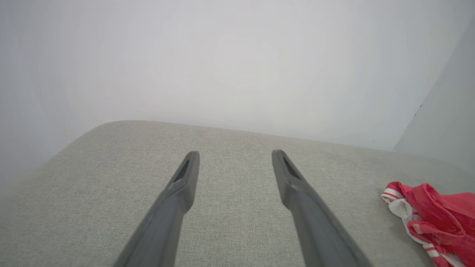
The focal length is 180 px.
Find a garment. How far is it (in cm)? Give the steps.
Position in the image: (438, 215)
Endpoints: (427, 184), (427, 252)
Span in the image = 252 - 184 = 68 px
True span ≈ 9.3 cm
Depth = focal length * true span / span in the image = 180 * 9.3 / 68 = 24.6 cm
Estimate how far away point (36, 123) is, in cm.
61.5
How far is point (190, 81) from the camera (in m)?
0.581
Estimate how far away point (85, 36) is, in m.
0.504
